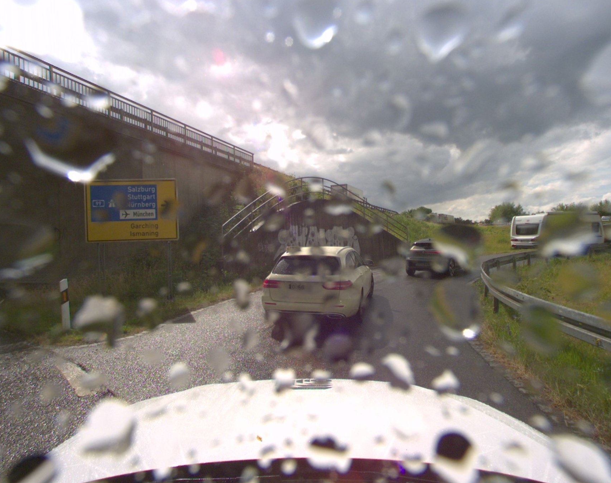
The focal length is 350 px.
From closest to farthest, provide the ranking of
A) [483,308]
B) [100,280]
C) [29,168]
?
[483,308] < [100,280] < [29,168]

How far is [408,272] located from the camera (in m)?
13.9

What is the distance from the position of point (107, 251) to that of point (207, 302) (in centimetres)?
947

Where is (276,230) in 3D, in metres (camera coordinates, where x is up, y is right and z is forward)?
(0.52, -1.38, 16.07)

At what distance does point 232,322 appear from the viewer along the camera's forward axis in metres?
7.00

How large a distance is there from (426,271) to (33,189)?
19739 millimetres

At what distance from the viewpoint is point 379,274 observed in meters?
14.7

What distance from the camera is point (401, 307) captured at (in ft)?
26.5

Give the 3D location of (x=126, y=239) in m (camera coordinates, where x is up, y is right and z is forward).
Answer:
(0.07, -5.21, 9.94)

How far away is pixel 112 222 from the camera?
9.89m

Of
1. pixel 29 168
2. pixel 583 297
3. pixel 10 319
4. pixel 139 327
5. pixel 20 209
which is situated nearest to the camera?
pixel 139 327

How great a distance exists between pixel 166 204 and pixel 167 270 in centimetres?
366

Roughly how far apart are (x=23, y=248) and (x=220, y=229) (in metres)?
11.5

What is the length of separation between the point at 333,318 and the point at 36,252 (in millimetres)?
18701

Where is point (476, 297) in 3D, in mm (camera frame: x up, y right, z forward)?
(-1429, 4424, 9030)

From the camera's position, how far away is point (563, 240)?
21543 mm

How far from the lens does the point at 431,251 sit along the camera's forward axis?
43.5 feet

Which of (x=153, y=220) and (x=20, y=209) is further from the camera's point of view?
(x=20, y=209)

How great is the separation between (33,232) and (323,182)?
15633 mm

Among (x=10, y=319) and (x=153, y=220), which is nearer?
(x=10, y=319)

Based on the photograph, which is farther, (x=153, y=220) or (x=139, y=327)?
(x=153, y=220)

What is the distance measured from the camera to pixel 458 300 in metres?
8.83

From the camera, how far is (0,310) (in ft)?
31.9
